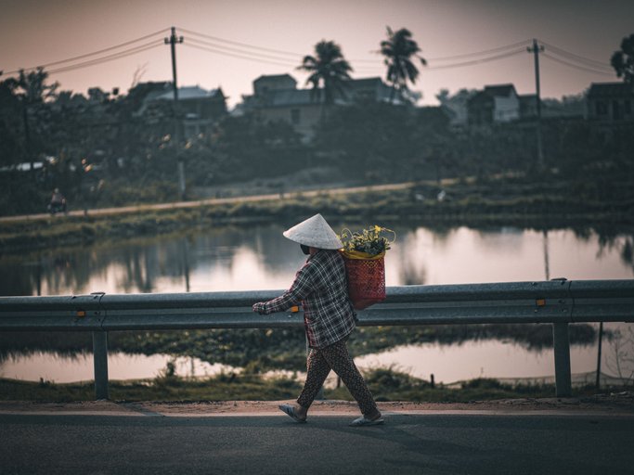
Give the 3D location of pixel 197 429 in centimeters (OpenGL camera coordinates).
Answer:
(-98, -158, -758)

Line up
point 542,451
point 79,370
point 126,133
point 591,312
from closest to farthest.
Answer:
1. point 542,451
2. point 591,312
3. point 79,370
4. point 126,133

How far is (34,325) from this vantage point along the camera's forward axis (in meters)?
9.01

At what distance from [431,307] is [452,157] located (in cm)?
6315

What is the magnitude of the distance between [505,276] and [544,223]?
19.3 meters

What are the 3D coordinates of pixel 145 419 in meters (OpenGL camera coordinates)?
(-1.49, -1.58, -7.97)

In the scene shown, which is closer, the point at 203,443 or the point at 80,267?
the point at 203,443

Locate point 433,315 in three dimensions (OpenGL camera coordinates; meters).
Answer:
(1.05, -0.71, -8.32)

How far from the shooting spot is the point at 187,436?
24.1 feet

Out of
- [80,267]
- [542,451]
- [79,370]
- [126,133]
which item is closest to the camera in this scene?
[542,451]

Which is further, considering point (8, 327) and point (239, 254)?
point (239, 254)

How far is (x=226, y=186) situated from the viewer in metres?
69.6

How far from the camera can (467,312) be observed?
8285 millimetres

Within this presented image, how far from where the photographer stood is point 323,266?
735 cm

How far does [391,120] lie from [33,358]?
2447 inches

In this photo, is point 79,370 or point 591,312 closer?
point 591,312

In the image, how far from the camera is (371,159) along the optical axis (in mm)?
73879

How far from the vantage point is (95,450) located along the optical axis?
22.9 ft

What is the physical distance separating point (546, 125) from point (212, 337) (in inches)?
2447

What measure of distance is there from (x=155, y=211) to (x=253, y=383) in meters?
40.3

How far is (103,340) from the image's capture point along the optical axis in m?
8.88

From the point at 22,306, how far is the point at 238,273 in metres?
23.0

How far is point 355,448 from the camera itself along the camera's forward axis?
682 cm
